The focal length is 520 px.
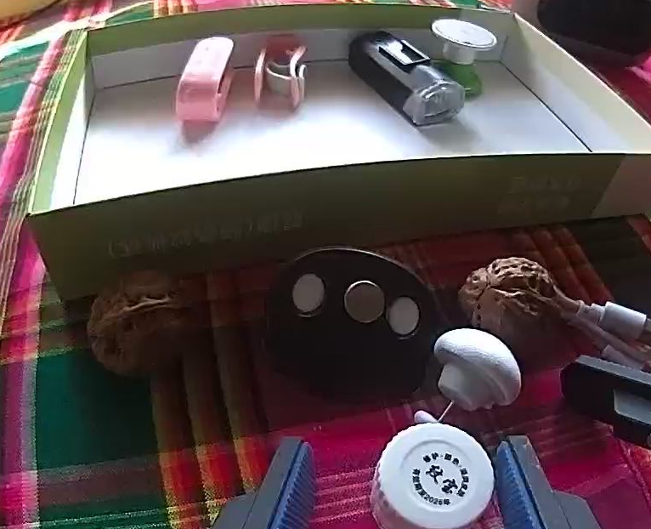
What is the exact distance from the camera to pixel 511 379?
12.1 cm

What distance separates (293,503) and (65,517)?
0.064 metres

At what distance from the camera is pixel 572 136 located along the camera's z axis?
242 millimetres

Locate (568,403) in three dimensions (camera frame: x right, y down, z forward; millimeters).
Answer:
(71, 40, 138)

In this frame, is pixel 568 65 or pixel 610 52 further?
pixel 610 52

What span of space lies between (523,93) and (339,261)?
19.1 cm

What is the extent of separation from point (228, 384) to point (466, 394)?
64mm

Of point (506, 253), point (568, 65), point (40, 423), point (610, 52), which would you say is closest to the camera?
point (40, 423)

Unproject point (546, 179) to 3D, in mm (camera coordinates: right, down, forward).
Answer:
(77, -31, 172)

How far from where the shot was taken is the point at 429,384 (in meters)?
0.141

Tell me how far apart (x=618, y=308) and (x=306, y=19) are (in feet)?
0.667

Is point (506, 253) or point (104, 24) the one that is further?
point (104, 24)

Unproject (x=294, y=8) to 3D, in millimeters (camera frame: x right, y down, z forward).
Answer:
(-19, -130, 245)

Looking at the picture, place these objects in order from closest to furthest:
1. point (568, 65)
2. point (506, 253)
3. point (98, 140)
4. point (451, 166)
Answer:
point (451, 166), point (506, 253), point (98, 140), point (568, 65)

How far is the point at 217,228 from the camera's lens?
5.89 inches

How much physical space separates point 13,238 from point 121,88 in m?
0.107

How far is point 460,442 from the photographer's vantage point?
111 mm

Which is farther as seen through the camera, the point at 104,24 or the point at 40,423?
the point at 104,24

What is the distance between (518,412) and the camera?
13.7 centimetres

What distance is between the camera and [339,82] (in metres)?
0.255

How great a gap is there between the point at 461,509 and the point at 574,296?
0.100 m

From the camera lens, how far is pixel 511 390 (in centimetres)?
12.2

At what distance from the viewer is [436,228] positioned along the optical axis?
17.6 centimetres
